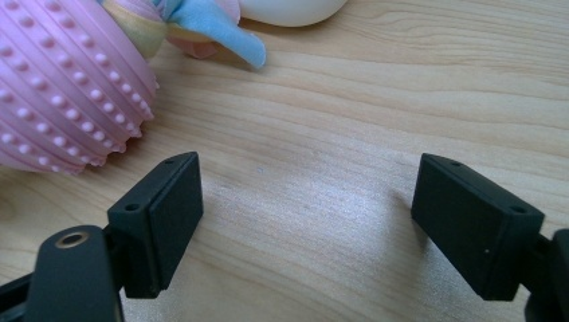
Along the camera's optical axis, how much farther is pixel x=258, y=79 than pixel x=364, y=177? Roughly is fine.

1 inch.

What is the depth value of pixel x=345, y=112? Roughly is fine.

The camera is 5 inches from pixel x=345, y=112.

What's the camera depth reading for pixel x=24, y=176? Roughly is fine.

4 inches.

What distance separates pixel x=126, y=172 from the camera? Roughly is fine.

About 4 inches.

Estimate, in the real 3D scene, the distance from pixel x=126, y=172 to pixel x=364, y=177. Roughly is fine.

Around 3 inches.

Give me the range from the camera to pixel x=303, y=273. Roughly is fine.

It's 4 inches away.

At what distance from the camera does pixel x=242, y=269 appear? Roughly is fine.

Its depth is about 4 inches.

